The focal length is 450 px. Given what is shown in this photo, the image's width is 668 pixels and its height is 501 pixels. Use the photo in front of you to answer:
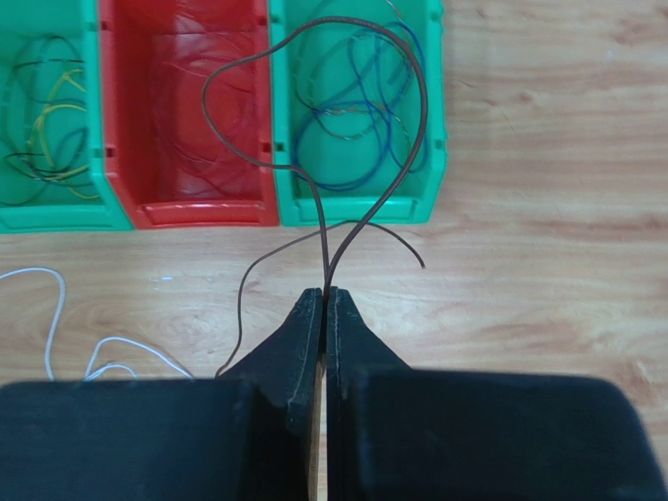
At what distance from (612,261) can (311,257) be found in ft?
0.880

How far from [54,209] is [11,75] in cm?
12.8

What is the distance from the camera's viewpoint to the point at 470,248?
0.401 meters

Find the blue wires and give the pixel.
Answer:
[344,183]

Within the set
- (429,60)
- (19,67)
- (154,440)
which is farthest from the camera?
(19,67)

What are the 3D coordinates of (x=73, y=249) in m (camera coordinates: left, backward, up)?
(0.234, -0.396, 0.001)

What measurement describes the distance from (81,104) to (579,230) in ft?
1.491

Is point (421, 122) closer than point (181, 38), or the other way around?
point (421, 122)

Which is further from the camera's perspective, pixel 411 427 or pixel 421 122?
pixel 421 122

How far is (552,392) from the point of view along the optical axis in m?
0.034

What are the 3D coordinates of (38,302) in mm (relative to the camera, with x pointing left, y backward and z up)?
(268, -397, -47)

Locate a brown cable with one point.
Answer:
[205, 96]

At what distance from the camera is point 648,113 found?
39.7cm

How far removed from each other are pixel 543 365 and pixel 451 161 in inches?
7.90

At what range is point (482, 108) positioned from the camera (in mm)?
395

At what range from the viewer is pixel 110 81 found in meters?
0.311

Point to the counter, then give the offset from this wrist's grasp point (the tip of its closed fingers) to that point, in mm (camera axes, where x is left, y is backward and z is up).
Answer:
(593, 261), offset (-236, -253, 6)

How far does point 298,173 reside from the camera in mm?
368

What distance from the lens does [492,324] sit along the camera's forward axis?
1.325 feet

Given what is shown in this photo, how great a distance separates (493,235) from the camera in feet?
1.313
